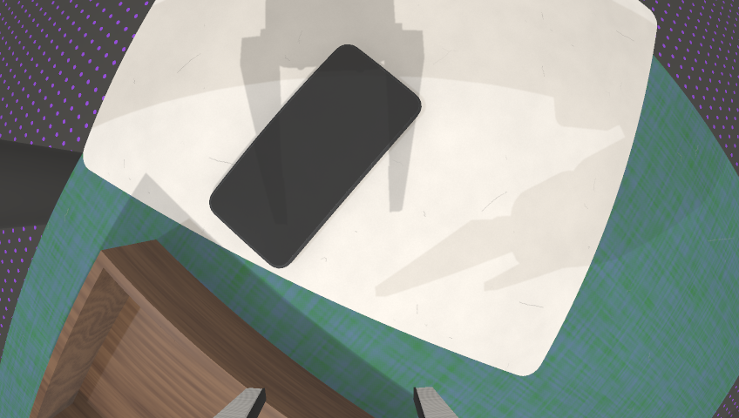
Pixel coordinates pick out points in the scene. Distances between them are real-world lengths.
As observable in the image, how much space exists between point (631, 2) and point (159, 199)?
41.2 centimetres

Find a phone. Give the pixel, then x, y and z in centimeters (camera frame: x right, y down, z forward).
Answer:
(314, 154), at (-3.4, -3.3, 22.4)

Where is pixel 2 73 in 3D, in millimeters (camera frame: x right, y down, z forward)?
(-1550, -572, 951)

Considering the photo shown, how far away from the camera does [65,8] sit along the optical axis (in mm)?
953

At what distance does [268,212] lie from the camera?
0.224 metres

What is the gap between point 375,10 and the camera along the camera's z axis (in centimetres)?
23.0

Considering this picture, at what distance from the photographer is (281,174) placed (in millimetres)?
224

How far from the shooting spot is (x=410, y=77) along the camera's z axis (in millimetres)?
232

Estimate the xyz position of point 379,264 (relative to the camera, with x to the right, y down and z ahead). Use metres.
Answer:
(0.006, 0.035, 0.234)

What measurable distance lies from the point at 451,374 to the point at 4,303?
1.744 m

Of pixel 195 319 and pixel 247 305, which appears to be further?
pixel 247 305

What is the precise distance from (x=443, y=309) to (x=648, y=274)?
0.178 m

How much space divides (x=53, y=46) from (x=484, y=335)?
1621mm

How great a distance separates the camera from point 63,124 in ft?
3.171

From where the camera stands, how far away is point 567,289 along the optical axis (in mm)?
237

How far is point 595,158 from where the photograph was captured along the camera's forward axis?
236 millimetres

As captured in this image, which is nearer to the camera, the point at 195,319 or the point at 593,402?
the point at 195,319
